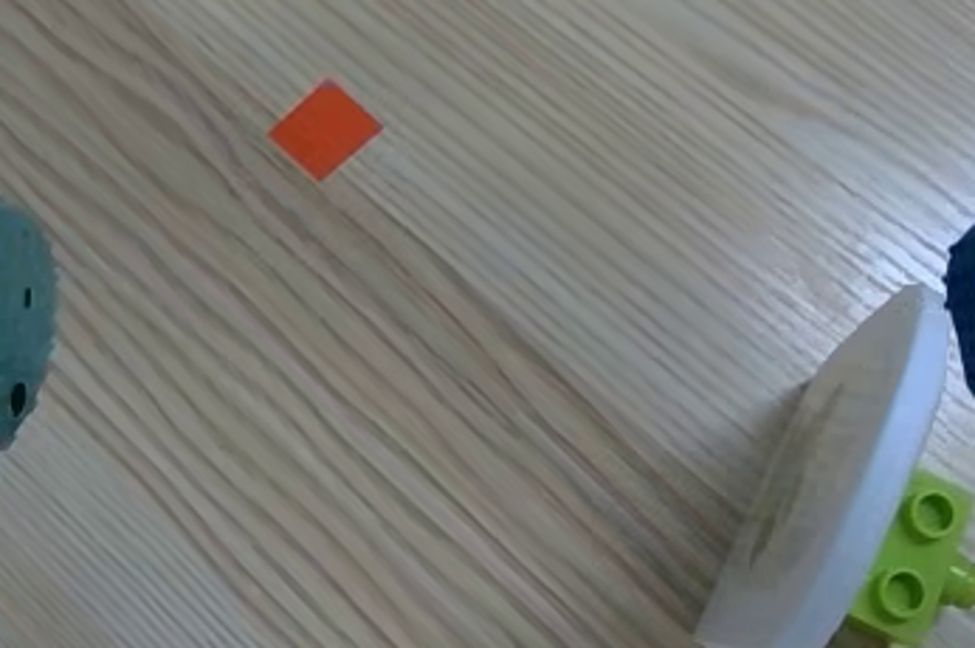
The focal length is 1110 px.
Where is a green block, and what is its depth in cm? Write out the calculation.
Location: (920, 576)
Endpoints: (896, 640), (966, 492)
Apparent size = √((966 − 896)² + (640 − 492)²) = 164 px
Actual size ≈ 3.2 cm
Distance = focal length × actual size ÷ apparent size = 1110 × 3.2 ÷ 164 = 21.7 cm
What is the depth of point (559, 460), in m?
0.239
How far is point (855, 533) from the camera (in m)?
0.150
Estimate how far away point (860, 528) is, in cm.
15.0
